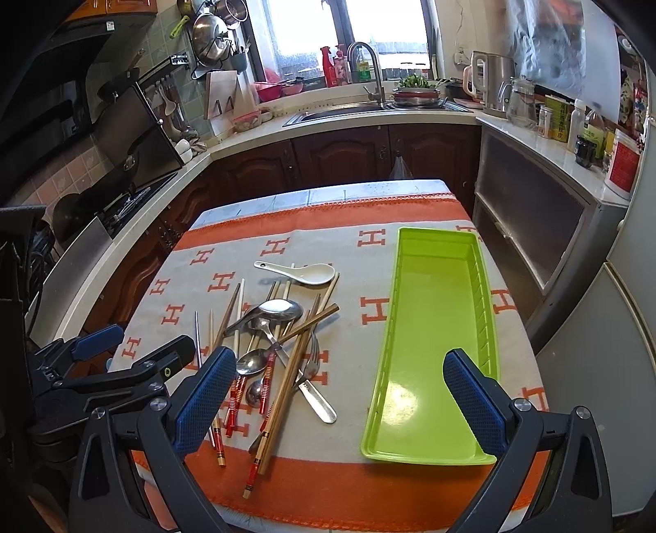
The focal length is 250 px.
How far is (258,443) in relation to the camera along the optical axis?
0.679 feet

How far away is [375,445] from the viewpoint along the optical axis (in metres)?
0.205

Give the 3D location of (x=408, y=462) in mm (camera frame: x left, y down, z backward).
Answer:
(-54, 140, -154)

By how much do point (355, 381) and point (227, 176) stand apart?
99.5 cm

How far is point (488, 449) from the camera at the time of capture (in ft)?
0.202

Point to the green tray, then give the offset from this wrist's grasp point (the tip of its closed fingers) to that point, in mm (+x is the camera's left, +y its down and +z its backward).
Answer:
[434,311], offset (-119, 0, -172)

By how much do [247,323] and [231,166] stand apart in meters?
0.837

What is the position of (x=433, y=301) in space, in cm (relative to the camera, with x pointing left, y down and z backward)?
(-12.3, 2.5, -31.2)

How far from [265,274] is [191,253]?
0.775 ft

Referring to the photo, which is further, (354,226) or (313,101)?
(313,101)

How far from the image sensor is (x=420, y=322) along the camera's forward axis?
11.59 inches

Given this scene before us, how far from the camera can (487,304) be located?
0.250 metres

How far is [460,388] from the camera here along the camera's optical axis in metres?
0.091

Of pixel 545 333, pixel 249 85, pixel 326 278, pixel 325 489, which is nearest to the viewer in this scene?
pixel 325 489

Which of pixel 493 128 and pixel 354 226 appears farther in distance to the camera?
pixel 493 128

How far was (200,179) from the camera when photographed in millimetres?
804

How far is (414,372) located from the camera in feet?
0.825

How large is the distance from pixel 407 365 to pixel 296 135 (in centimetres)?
88.0
